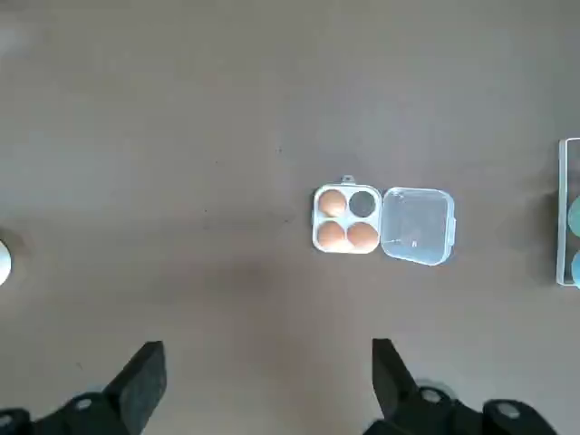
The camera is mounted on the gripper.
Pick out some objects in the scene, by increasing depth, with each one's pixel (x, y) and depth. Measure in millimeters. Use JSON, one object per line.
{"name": "clear plastic egg carton", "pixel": [410, 224], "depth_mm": 515}
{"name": "brown egg", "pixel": [362, 236], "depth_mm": 522}
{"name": "brown egg", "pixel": [331, 236], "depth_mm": 526}
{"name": "brown egg", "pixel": [332, 203], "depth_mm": 530}
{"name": "white round object", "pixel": [5, 259], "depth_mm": 584}

